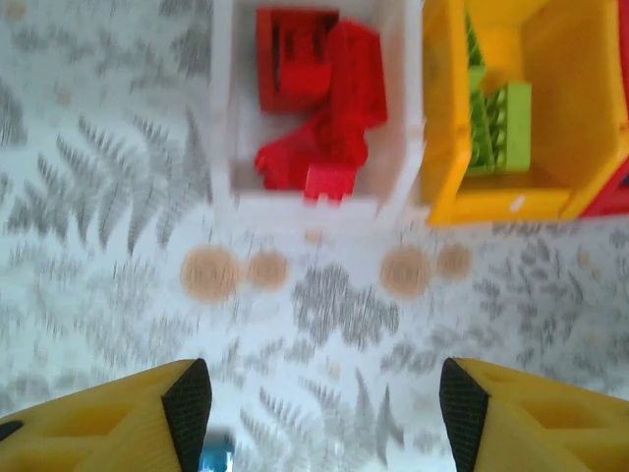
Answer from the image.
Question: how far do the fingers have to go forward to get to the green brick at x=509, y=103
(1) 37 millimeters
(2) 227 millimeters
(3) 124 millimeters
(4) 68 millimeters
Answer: 2

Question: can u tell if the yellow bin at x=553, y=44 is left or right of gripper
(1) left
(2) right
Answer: 2

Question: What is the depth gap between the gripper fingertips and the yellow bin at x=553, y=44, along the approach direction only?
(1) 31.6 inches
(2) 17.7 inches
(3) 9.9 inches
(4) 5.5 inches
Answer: 3

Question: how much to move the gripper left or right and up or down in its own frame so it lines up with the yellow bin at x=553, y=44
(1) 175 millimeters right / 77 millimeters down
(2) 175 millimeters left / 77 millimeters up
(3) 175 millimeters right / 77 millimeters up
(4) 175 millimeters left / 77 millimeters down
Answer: 3

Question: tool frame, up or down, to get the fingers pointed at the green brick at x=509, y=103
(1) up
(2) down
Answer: 1

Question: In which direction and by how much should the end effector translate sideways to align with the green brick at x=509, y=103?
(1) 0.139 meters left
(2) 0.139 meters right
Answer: 2

